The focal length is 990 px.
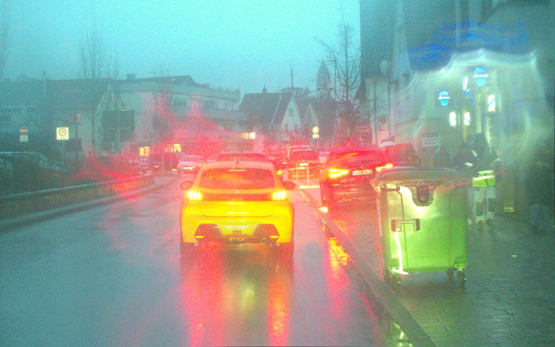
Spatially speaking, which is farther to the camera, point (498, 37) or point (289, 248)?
point (498, 37)

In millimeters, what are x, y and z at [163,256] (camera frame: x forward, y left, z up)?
(14859, 1687, -1285)

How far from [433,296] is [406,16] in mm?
39306

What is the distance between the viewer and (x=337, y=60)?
30.8m

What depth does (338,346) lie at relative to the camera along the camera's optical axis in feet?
26.6

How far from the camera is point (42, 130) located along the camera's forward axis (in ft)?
225

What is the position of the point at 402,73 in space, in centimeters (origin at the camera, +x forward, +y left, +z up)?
(5101, -652, 494)

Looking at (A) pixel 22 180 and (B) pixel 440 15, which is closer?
(A) pixel 22 180

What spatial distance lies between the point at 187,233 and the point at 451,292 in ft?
15.6

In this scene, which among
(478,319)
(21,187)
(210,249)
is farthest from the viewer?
(21,187)

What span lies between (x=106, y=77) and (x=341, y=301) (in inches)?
1157

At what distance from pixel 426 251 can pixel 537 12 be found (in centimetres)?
1388

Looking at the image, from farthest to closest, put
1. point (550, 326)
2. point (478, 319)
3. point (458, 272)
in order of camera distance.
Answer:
point (458, 272) > point (478, 319) > point (550, 326)

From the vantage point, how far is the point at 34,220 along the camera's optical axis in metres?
21.2

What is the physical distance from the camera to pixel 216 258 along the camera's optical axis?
14.1 m

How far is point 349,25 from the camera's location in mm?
30929

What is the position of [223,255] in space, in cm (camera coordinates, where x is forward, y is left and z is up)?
(1407, 74, -120)

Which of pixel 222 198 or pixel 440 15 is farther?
pixel 440 15

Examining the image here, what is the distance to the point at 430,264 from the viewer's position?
1069cm

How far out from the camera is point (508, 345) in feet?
25.9

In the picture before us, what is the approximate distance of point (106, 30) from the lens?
38.6 m

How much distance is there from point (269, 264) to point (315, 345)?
592 cm

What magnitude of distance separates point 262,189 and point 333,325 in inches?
216
